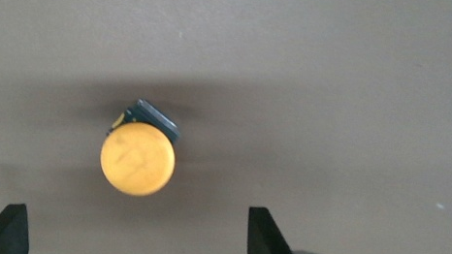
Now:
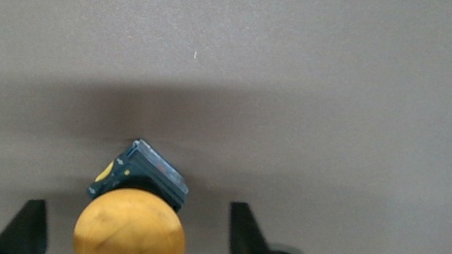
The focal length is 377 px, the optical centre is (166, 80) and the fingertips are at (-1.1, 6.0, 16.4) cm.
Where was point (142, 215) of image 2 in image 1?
[145, 138]
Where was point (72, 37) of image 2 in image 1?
[87, 27]
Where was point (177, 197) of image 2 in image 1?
[172, 136]
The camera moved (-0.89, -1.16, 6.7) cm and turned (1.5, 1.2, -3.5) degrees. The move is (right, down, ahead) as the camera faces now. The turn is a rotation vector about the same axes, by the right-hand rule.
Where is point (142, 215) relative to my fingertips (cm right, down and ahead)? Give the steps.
Same point in image 1: (145, 138)
Lens distortion: small
With the camera's turn undone = (145, 138) rotated by (-1.5, -1.2, 3.5) degrees = (133, 147)
Shift in y = 147 - 215 = -68 px
Pixels from centre = 147 - 80 = 67 px
Depth = (focal length * move down - pixels from centre * move ahead) / shift = (377 * (-1.16) - 67 * 6.7) / (-68) = (-437.32 - 448.9) / (-68) = -886.22 / (-68) = 13.0 cm
Right of the camera = (x - centre x) * depth / focal length = (142 - 166) * 13.0 / 377 = -0.8 cm
Down from the camera = (y - centre y) * depth / focal length = (215 - 80) * 13.0 / 377 = 4.7 cm
Offset = (right, down, depth) - fingertips = (-0.8, 4.7, 13.0) - (-1.1, 6.0, 16.4) = (0.3, -1.3, -3.4) cm
Between the fingers? maybe
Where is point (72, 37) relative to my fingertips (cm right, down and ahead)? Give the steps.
Same point in image 1: (87, 27)
Lens distortion: small, but the point shifts too little to triangulate reliably
Depth by eye: about 20.0 cm
Right of the camera = (x - centre x) * depth / focal length = (72 - 166) * 20.0 / 377 = -5.0 cm
Down from the camera = (y - centre y) * depth / focal length = (37 - 80) * 20.0 / 377 = -2.3 cm
Offset = (right, down, depth) - fingertips = (-5.0, -2.3, 20.0) - (-1.1, 6.0, 16.4) = (-3.9, -8.3, 3.6) cm
Between the fingers? no
